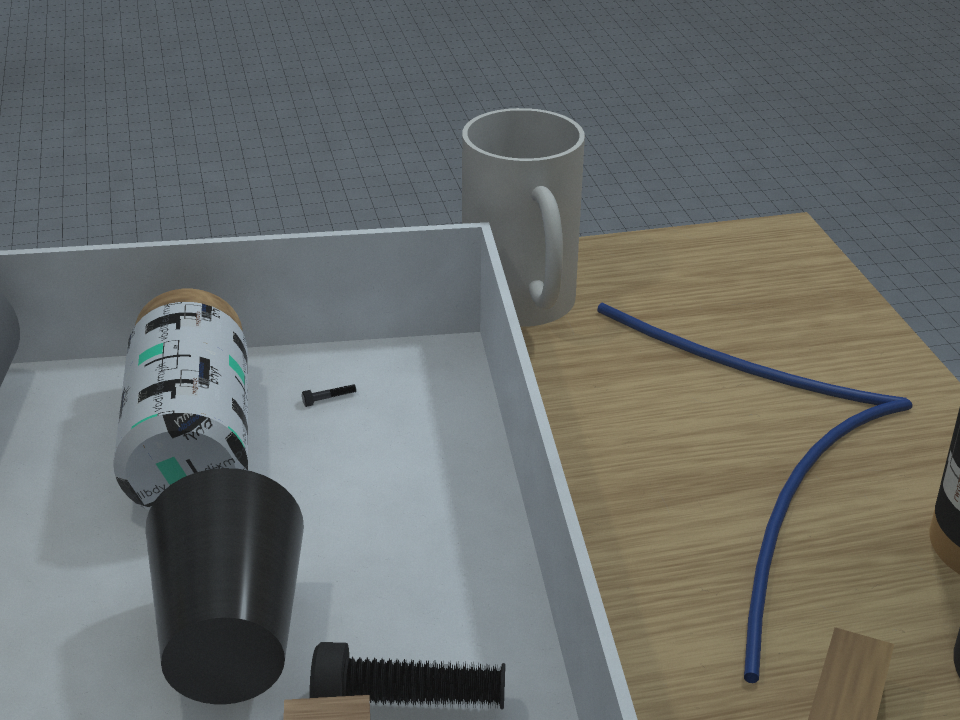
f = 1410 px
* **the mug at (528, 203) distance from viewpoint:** 82 centimetres
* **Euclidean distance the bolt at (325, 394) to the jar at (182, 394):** 12 centimetres
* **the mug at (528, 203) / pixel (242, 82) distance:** 205 centimetres
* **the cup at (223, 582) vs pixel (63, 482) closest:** the cup at (223, 582)
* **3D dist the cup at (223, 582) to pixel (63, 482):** 19 centimetres
